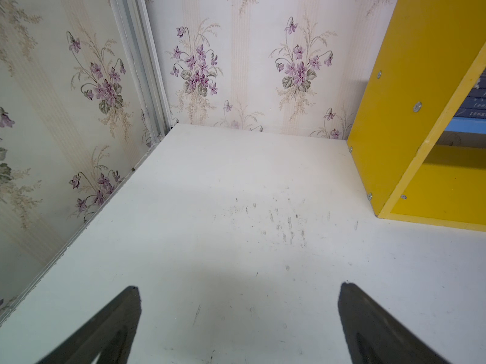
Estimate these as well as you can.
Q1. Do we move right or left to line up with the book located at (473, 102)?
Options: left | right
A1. right

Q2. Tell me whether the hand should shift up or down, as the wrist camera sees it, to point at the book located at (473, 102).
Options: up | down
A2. up

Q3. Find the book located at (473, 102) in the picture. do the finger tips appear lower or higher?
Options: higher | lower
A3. lower

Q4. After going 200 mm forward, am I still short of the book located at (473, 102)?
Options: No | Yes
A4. No

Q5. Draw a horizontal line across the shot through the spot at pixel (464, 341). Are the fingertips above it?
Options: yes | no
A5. yes

